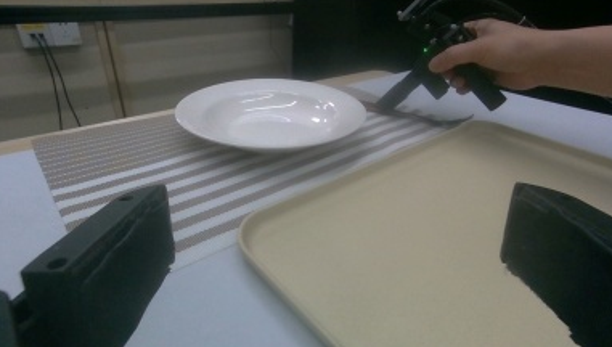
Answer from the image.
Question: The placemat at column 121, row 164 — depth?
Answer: Roughly 0.340 m from the viewpoint.

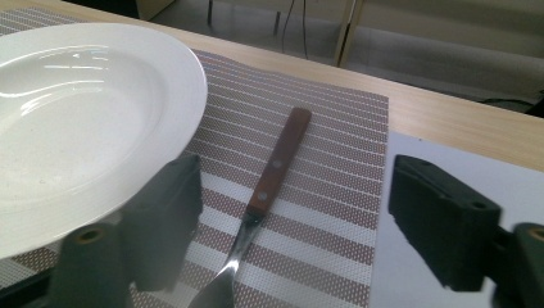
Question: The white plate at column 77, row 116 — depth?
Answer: Roughly 0.211 m from the viewpoint.

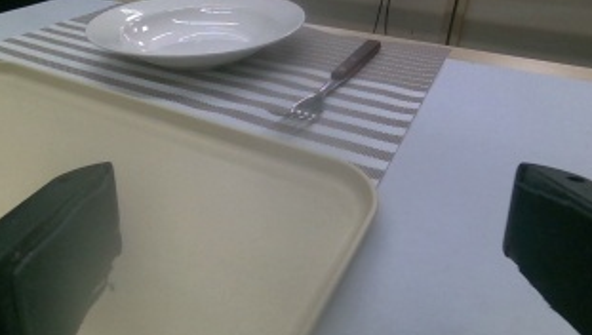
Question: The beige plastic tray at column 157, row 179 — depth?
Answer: Roughly 0.237 m from the viewpoint.

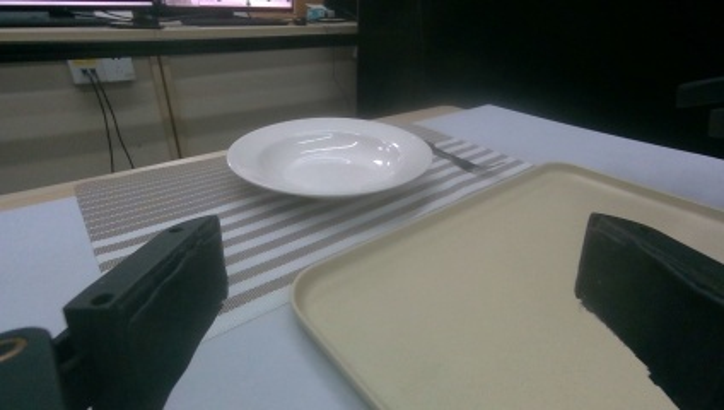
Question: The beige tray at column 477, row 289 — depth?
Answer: Roughly 0.257 m from the viewpoint.

